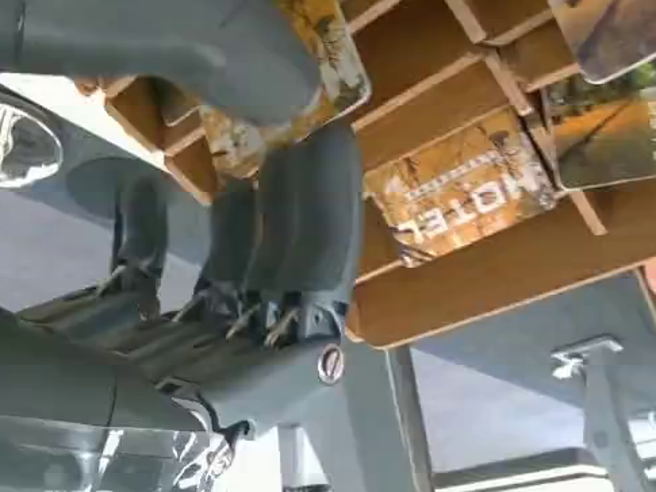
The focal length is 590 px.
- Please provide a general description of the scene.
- A dark grey robotic hand with jointed fingers holds a card with an orange and white pattern beside a wooden tray divided into compartments. Other picture cards rest in or over the tray, including one bearing the word "MOTEL". Grey surfaces and a grey metal-like support appear in the surrounding area.
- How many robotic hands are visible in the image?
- One robotic hand is visible.
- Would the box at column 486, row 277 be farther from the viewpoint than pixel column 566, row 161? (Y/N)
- Y.
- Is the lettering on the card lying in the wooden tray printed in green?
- No, the lettering on that card is white.
